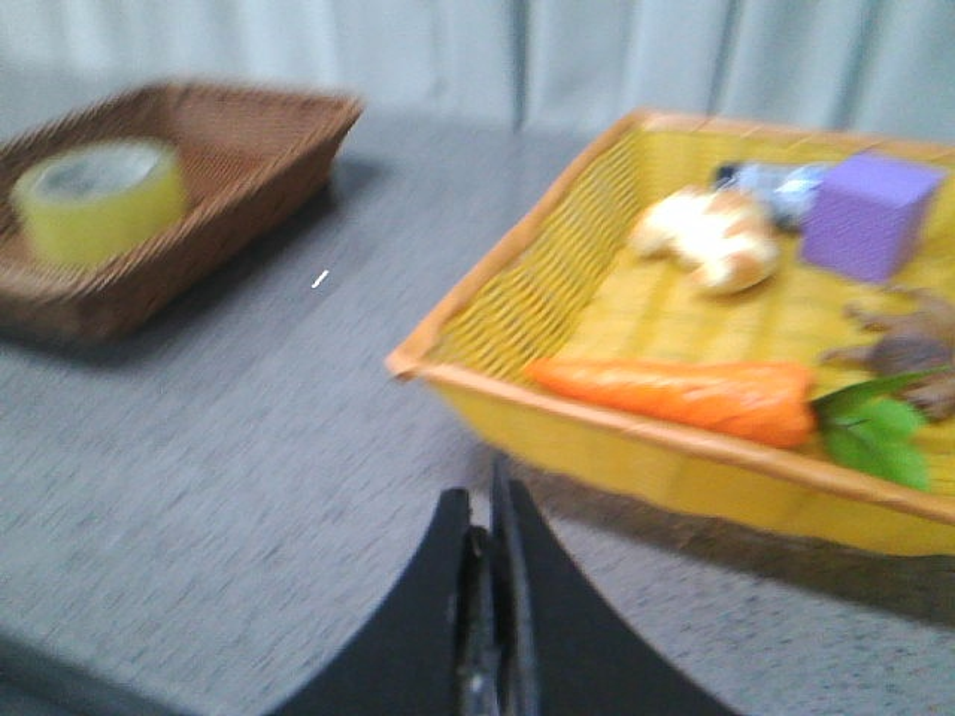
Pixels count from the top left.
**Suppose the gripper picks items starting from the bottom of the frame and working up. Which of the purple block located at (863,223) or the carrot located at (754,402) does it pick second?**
The purple block.

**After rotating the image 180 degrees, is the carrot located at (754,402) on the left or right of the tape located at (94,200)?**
Left.

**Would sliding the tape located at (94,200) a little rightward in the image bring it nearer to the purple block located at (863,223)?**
Yes.

